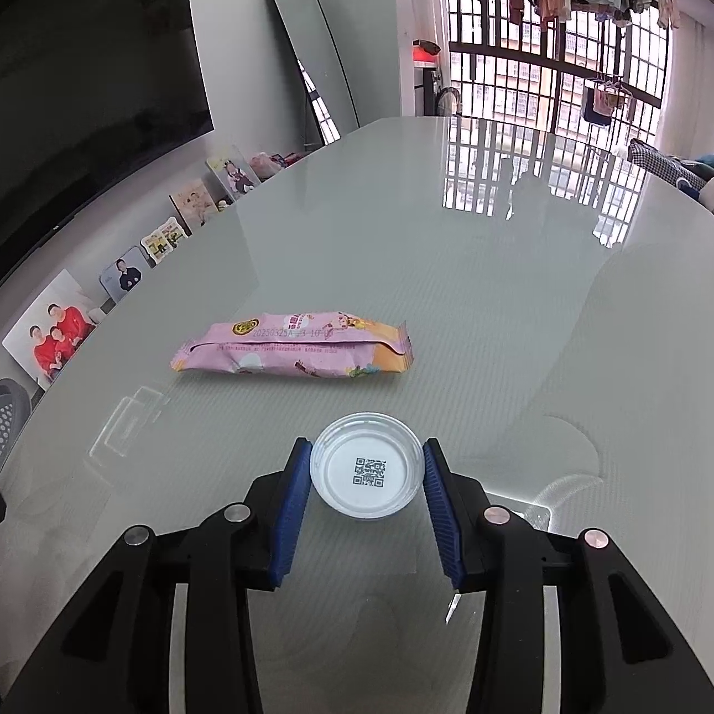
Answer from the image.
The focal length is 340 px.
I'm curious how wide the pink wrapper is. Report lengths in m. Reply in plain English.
The width across the pink wrapper works out to 0.033 m.
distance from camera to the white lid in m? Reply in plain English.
The distance from the camera to the white lid is 0.119 m.
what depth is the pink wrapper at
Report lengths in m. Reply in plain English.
The distance from the camera to the pink wrapper is 0.171 m.
